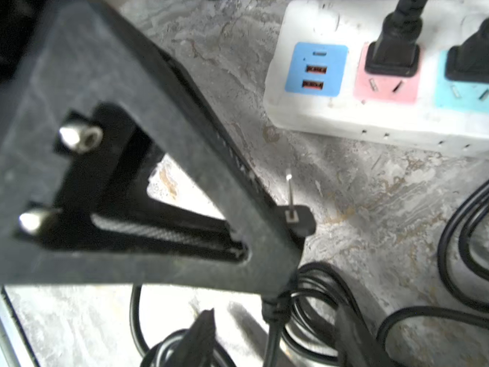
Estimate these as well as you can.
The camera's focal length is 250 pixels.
If someone wants to set a spoon beside the power strip on the side opposite the gripper, which side, right or left, in the camera's view should they use?
=> right
After mirroring the image top-to-bottom, is the power strip on the right or left side?
=> right
